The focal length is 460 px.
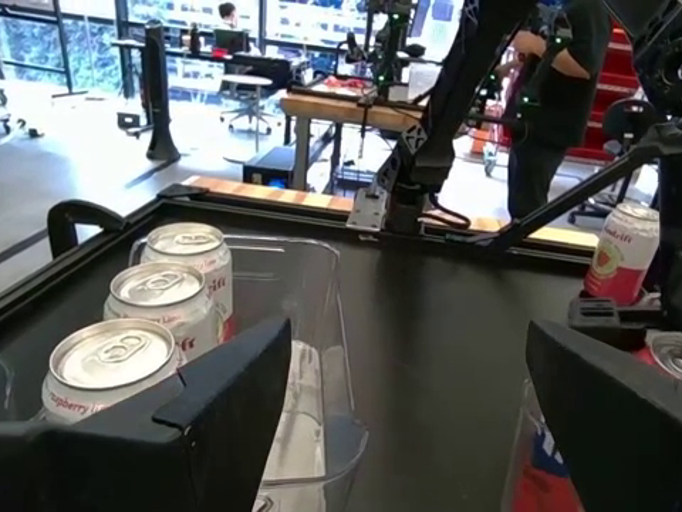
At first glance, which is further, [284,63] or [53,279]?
[284,63]

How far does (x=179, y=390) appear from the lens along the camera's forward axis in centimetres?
7.0

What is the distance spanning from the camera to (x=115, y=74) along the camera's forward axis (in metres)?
4.402

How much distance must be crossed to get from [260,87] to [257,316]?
3.451m

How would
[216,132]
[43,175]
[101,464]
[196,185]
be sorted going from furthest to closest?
[216,132]
[43,175]
[196,185]
[101,464]

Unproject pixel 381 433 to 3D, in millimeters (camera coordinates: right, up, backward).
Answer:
(33, -143, -370)

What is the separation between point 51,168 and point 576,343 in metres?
3.793

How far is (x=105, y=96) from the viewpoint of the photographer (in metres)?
4.466

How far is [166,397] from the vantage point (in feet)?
0.221

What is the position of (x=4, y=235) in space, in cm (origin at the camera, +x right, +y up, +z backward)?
(-165.5, 10.1, -235.3)

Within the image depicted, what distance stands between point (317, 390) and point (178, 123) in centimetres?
416.5

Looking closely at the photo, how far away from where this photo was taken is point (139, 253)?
0.376 m

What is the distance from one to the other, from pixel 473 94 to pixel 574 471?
52.6 cm

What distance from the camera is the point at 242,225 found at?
2.302ft

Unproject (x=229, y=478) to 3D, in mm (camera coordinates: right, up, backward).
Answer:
(-18, -35, -74)

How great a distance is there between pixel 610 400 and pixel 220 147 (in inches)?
155.76

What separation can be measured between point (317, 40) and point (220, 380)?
4007 millimetres

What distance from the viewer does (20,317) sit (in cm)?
46.5

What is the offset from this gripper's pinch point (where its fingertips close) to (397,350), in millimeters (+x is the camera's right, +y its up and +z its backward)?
(41, -77, -360)

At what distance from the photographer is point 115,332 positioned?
9.77 inches

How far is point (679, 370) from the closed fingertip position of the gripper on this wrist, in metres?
0.227

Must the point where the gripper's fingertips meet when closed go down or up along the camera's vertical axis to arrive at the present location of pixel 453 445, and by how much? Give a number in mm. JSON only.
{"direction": "down", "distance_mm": 132}

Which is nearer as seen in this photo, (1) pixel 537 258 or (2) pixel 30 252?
(1) pixel 537 258

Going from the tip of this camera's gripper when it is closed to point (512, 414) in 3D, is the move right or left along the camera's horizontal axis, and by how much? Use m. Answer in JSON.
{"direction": "right", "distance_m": 0.136}

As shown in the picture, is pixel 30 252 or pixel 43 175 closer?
pixel 30 252

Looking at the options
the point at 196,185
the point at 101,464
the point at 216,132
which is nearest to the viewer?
the point at 101,464

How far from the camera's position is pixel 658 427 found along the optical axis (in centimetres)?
6.2
